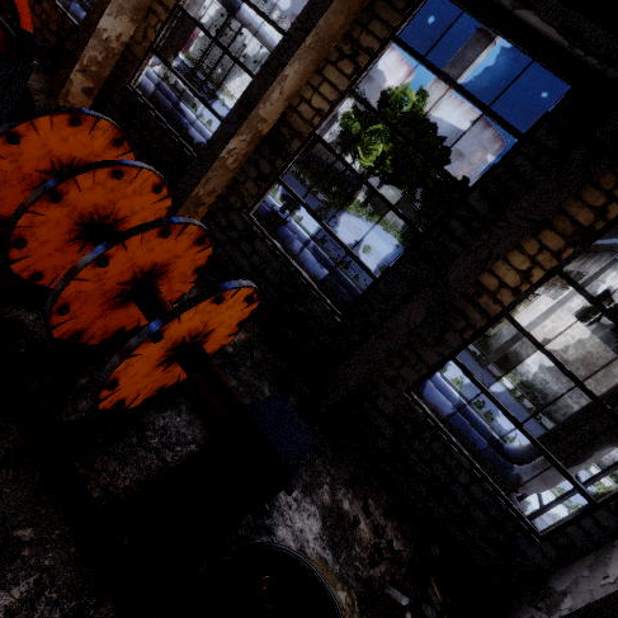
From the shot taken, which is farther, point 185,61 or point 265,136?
point 185,61

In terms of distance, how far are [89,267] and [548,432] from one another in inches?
431

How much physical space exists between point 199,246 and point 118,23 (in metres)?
7.20

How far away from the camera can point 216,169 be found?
742 centimetres

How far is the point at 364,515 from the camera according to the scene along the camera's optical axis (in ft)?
21.7

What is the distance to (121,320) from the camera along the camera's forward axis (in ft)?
15.6

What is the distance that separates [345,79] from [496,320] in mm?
4833

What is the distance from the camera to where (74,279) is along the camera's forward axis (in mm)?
3519

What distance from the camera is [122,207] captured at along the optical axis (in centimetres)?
455

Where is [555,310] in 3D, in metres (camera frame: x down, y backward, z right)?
(-0.06, -22.13, 12.85)

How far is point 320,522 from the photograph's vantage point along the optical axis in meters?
5.88

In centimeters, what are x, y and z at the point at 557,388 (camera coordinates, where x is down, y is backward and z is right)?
(479, -2662, 1532)

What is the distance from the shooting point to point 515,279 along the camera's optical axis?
636 centimetres

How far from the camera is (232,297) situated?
13.1ft

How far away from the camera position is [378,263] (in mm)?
25383

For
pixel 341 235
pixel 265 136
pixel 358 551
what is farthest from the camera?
pixel 341 235

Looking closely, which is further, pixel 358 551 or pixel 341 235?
pixel 341 235

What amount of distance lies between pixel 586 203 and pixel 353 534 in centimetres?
580

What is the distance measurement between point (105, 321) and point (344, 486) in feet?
14.6

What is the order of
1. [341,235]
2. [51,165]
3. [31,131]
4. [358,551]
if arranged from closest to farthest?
[31,131] → [51,165] → [358,551] → [341,235]

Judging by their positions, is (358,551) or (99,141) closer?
(99,141)

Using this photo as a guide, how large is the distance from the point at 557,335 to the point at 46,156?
2870cm

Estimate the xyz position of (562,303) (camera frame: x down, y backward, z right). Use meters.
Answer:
(-0.39, -21.98, 13.16)
